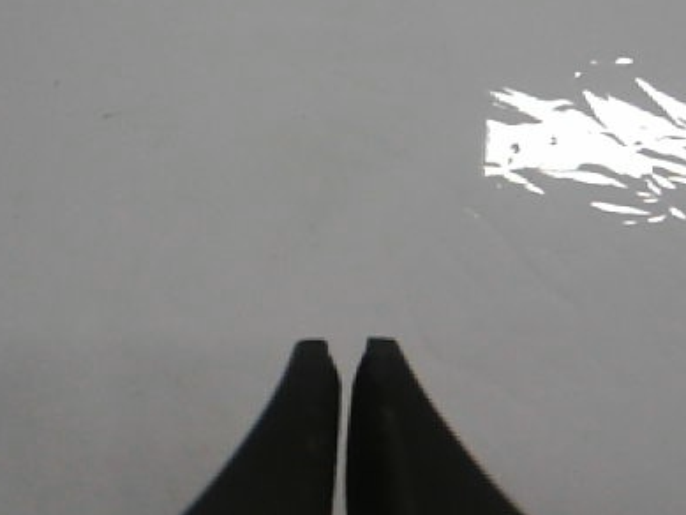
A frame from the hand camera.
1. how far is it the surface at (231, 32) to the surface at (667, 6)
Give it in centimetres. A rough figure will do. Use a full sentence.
Taking depth into account, the surface at (231, 32) and the surface at (667, 6) are 12 cm apart.
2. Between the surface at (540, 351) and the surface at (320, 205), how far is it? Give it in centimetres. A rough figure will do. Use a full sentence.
The Euclidean distance from the surface at (320, 205) to the surface at (540, 351) measures 7 cm.
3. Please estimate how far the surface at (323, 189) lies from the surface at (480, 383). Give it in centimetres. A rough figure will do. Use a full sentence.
The surface at (480, 383) lies at a distance from the surface at (323, 189) of about 6 cm.
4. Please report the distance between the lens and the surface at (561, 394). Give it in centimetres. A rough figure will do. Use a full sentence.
Looking through the camera, the surface at (561, 394) is about 21 cm away.
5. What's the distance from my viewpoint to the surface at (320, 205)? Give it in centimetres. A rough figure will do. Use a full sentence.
The surface at (320, 205) lies at roughly 23 cm from the camera.
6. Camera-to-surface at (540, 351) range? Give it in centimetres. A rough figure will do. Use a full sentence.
The distance between the lens and the surface at (540, 351) is 21 cm.
